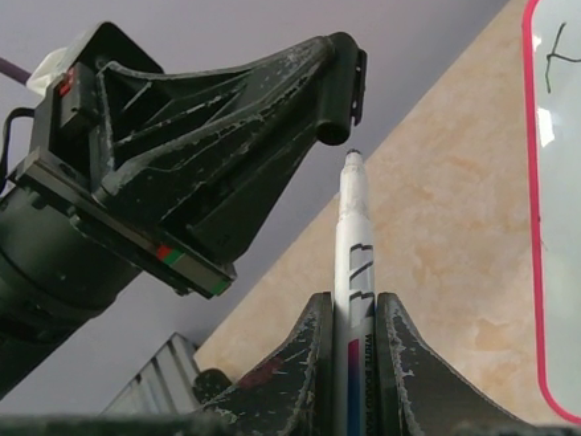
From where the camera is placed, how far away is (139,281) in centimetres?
75.1

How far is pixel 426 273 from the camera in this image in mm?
548

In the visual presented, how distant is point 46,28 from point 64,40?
0.059ft

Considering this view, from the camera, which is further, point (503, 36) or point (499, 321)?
point (503, 36)

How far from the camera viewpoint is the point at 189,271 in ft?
0.699

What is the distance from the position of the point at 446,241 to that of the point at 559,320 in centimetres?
21.3

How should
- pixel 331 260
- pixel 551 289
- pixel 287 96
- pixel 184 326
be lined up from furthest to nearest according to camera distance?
1. pixel 184 326
2. pixel 331 260
3. pixel 551 289
4. pixel 287 96

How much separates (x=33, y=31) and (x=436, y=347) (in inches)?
19.74

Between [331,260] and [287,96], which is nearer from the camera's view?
[287,96]

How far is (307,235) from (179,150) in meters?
0.541

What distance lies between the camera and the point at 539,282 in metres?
0.354

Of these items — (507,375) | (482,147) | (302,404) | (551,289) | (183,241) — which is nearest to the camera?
(302,404)

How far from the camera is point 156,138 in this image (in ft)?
0.673

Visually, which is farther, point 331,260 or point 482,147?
point 331,260

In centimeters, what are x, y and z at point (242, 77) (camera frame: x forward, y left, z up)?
(20.9, 1.6, 5.0)

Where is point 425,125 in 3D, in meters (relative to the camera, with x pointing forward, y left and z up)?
(0.695, -0.168, 0.115)

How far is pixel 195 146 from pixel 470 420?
0.449 ft

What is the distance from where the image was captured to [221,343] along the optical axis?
70.7cm

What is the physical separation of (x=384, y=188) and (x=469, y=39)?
30.2cm

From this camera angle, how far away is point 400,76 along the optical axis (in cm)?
78.5

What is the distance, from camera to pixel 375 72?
2.526 ft

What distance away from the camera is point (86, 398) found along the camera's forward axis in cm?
77.2

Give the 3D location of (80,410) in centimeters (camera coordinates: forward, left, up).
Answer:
(77.3, 26.6, -24.7)
